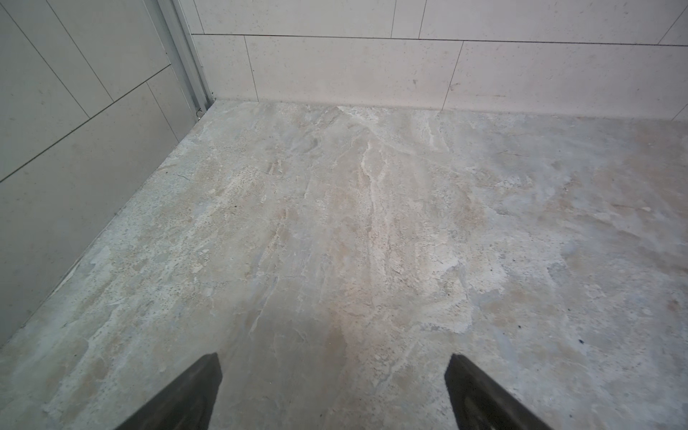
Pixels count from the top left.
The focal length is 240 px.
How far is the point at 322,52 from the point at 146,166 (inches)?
around 11 in
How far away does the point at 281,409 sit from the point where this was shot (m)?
around 0.14 m
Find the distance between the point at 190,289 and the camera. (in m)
around 0.19 m
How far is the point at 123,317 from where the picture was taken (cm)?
around 18 cm
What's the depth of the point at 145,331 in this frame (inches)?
around 7 in
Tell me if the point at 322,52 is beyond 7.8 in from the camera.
yes
